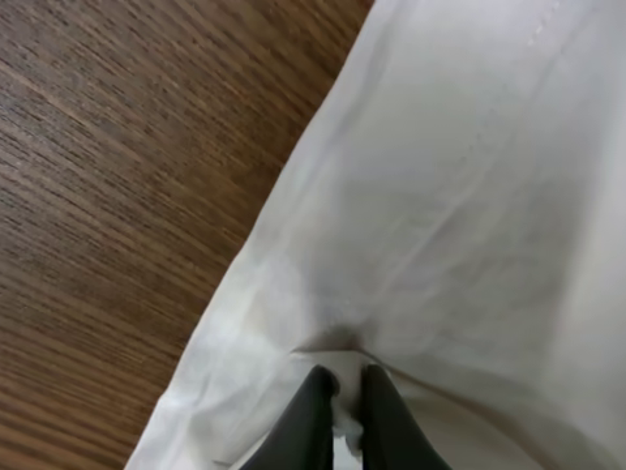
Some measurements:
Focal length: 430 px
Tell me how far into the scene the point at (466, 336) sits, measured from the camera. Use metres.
Depth: 0.100m.
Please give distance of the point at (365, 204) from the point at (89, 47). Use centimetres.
The distance is about 5.3cm.
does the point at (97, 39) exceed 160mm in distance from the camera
nope
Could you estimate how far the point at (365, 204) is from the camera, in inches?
It's roughly 3.3in from the lens.
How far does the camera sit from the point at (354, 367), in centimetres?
Somewhere near 9.8cm.
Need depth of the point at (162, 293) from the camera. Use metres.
Estimated at 0.092m.
